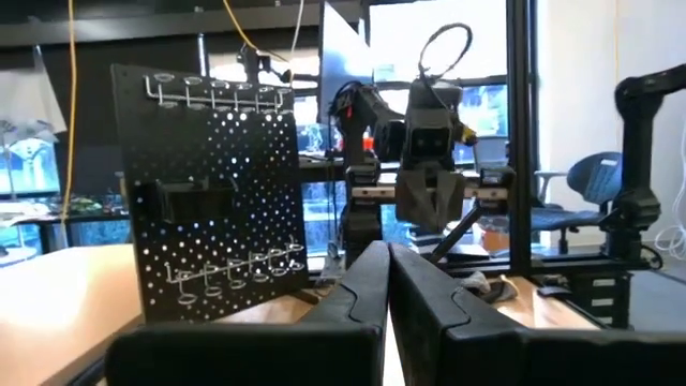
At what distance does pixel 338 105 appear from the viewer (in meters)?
0.705

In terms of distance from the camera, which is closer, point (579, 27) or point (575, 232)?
point (575, 232)

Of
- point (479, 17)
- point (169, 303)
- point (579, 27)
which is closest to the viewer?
point (169, 303)

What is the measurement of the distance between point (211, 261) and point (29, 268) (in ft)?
3.207

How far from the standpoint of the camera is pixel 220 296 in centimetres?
56.9

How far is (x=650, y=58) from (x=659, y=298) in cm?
197.0

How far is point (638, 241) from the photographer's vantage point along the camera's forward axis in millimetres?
757

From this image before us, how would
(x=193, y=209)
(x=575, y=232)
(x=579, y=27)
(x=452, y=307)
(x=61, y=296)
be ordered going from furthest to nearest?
(x=579, y=27) → (x=575, y=232) → (x=61, y=296) → (x=193, y=209) → (x=452, y=307)

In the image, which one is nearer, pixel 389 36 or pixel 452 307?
pixel 452 307

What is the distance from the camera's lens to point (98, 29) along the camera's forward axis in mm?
3102

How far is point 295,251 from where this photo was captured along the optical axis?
26.08 inches

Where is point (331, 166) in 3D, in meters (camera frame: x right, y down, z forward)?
(-0.046, -0.098, 1.118)

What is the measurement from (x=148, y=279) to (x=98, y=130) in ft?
11.109

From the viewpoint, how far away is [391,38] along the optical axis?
346.9cm

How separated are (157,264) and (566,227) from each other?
2.080 m

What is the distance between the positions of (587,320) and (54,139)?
418.0cm

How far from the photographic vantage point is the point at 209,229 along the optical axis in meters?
0.560

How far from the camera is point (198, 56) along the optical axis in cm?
314.4

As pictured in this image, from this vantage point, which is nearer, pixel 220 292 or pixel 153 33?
pixel 220 292

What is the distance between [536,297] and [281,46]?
3.103 meters

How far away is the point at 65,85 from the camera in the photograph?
315.3cm

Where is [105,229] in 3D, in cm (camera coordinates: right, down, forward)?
(-181.3, 24.8, 259.4)

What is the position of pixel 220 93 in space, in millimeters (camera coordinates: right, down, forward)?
(-205, -169, 565)
